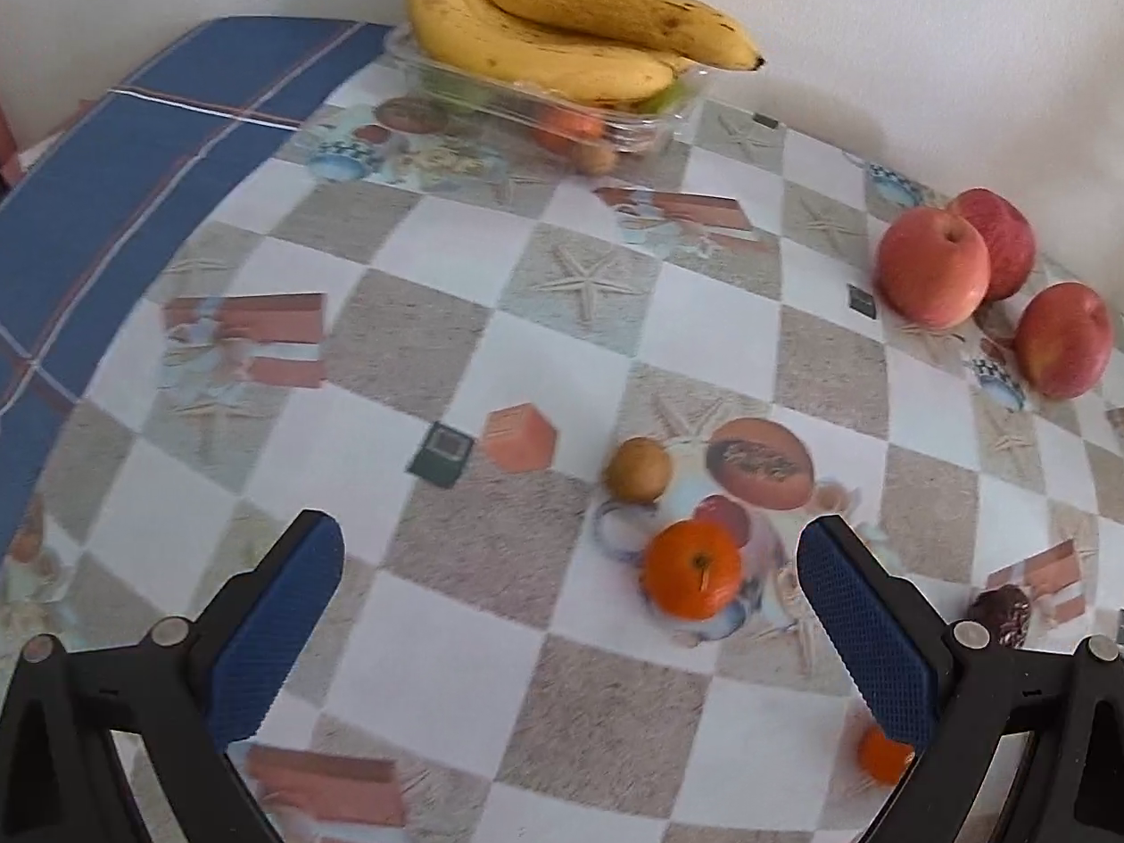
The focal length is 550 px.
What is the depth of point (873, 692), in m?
0.069
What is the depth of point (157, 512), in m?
0.183
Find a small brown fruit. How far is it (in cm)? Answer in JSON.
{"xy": [638, 469], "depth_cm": 19.9}
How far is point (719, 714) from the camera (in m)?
0.174
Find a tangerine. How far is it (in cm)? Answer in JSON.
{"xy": [691, 570], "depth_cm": 17.7}
